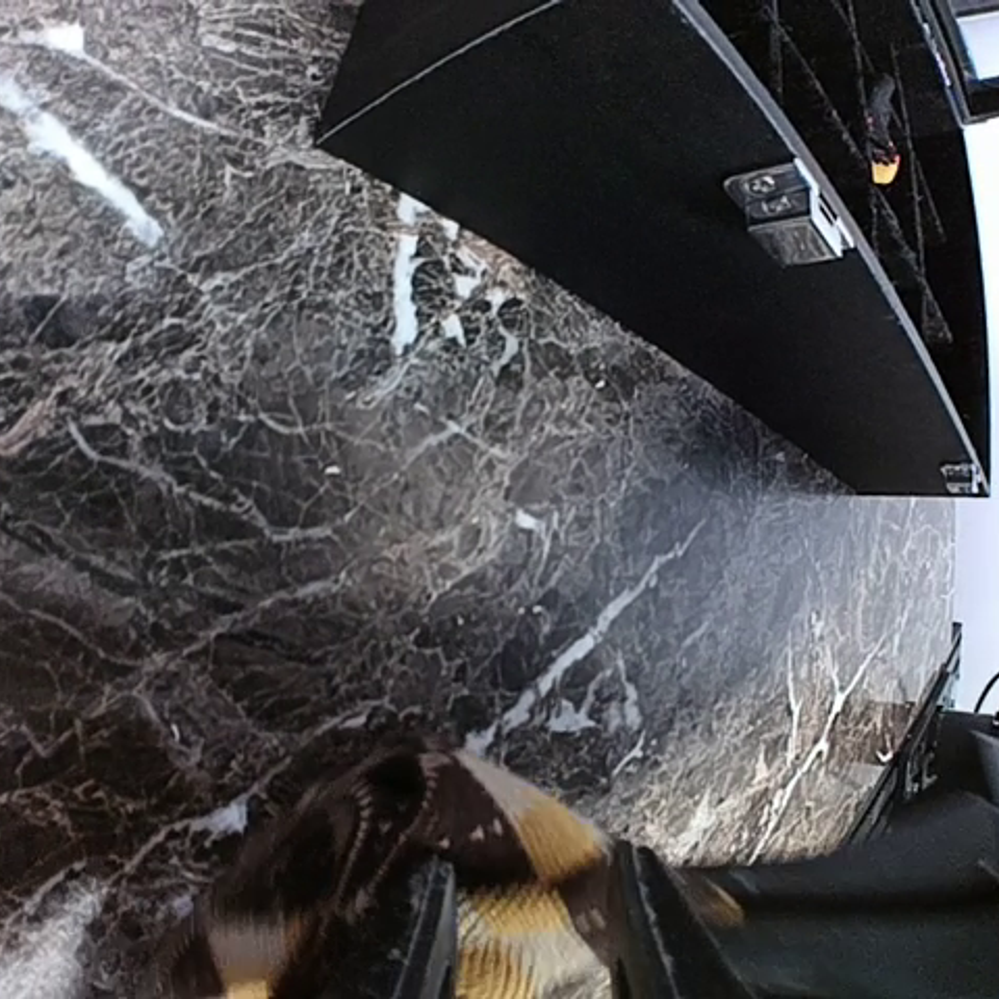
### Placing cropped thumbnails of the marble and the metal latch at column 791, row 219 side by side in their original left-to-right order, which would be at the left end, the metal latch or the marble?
the marble

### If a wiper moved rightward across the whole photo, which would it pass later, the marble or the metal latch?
the metal latch

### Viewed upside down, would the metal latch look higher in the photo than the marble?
no

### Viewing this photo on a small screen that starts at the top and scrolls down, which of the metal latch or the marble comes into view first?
the metal latch

